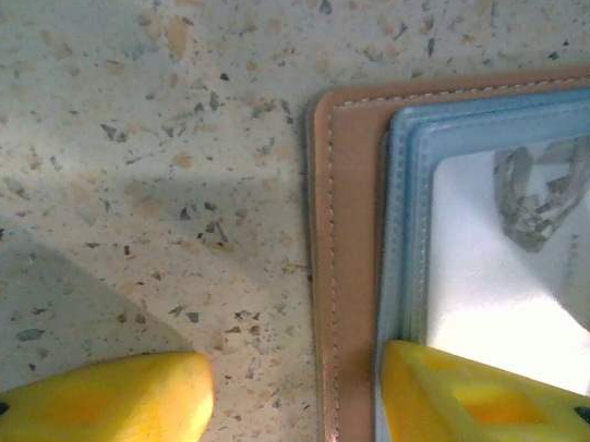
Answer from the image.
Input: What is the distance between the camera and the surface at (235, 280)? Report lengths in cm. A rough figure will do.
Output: approx. 8 centimetres
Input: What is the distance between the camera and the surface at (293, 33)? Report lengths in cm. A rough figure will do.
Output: approx. 7 centimetres
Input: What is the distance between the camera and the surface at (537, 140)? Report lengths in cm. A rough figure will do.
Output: approx. 8 centimetres
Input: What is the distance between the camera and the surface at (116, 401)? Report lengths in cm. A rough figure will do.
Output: approx. 7 centimetres
